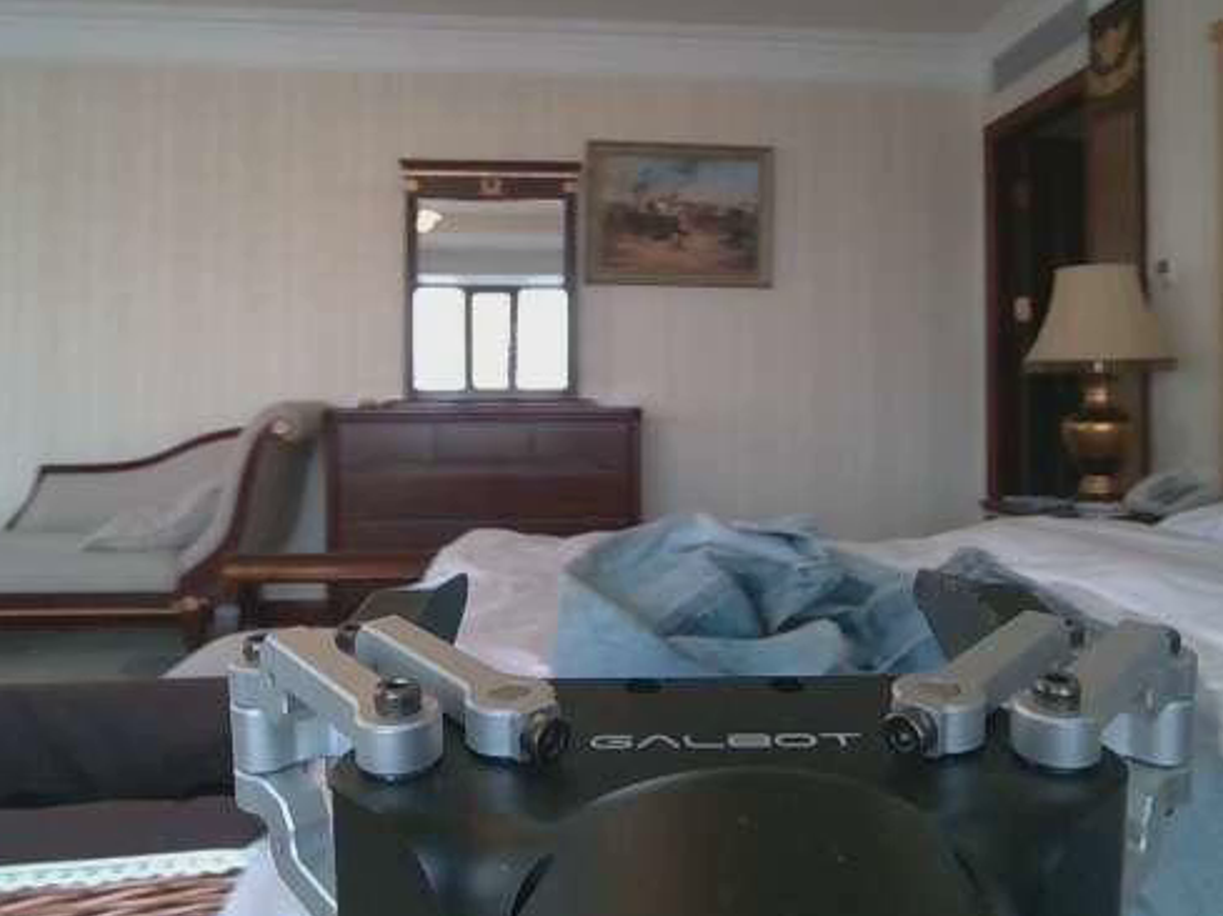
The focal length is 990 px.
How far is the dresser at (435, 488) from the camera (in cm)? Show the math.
Physical span ≈ 113.2 cm
Edges: (325, 494), (638, 478)
Apparent span = √((638 - 325)² + (494 - 478)²) = 313 px
Distance from the camera = focal length × physical span / apparent span = 990 × 113.2 / 313 = 358.0 cm
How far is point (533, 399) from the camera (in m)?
4.025
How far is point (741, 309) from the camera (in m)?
4.228
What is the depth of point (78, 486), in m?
3.796
